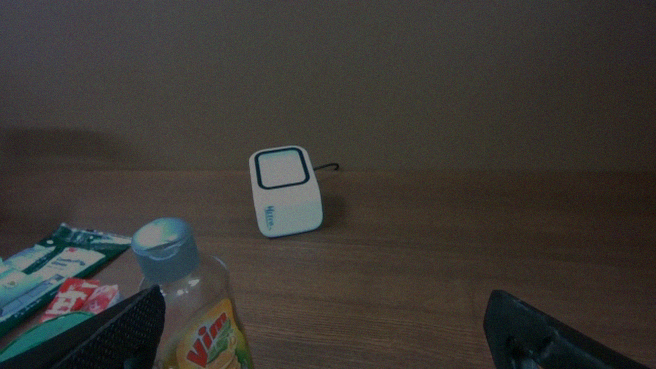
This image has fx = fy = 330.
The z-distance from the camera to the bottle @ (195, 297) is 7.3 inches.
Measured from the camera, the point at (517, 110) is 21.0 inches away.
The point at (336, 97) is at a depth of 22.9 inches.
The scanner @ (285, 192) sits 17.4 inches from the camera.
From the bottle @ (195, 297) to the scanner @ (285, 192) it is 10.4 inches.
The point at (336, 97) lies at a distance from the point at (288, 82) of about 3.5 inches.
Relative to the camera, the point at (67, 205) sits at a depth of 23.6 inches.
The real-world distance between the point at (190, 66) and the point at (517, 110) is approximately 22.5 inches.
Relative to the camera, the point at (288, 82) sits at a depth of 23.1 inches.
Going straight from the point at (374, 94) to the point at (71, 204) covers 22.9 inches.
